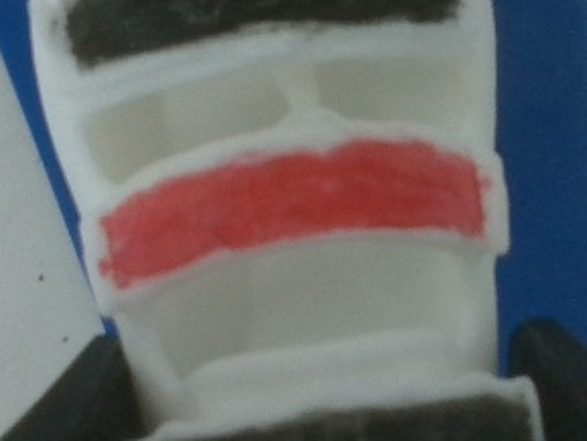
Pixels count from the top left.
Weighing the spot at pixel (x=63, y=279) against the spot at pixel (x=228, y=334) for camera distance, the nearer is the spot at pixel (x=228, y=334).
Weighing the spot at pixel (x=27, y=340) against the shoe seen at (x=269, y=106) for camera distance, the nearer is the shoe seen at (x=269, y=106).
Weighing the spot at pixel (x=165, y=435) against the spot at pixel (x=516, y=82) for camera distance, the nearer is the spot at pixel (x=165, y=435).
